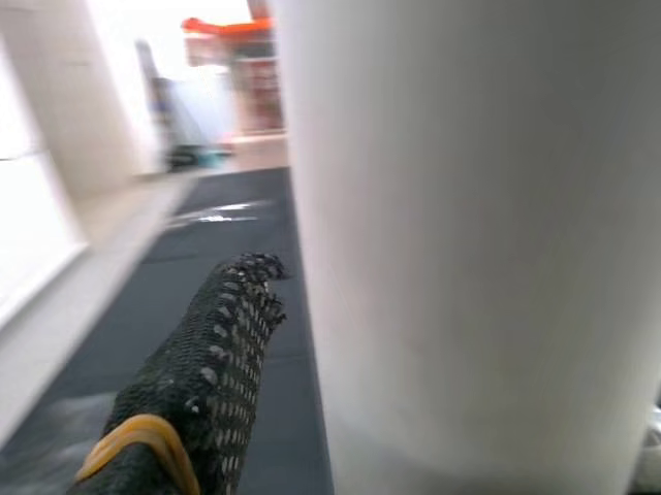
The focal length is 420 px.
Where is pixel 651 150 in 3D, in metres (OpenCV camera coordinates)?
(0.031, -0.009, 0.040)

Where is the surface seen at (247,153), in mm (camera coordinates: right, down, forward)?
(-191, -209, 970)

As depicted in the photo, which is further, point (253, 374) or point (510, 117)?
point (253, 374)

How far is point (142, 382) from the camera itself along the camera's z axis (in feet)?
0.199

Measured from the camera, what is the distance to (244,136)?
1.006m

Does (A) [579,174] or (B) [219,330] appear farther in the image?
(B) [219,330]

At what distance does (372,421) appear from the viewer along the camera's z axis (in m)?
0.063

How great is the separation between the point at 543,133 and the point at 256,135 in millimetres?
1008

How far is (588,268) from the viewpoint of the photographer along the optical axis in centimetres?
4.5

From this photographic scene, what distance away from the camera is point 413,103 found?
42 millimetres

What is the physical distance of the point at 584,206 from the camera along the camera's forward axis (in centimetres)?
4.2

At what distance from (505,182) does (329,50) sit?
23 millimetres

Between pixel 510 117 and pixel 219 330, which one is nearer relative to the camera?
pixel 510 117

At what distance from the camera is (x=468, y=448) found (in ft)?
0.189

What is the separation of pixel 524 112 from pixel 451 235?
0.015 m

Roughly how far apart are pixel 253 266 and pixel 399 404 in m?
0.040

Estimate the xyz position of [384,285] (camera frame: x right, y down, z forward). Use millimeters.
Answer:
(7, 5, 53)

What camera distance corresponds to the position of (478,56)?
3.9 cm

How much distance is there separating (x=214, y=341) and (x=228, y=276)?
0.016 m

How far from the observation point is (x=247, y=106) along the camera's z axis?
980 mm

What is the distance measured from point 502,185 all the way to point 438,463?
0.137ft
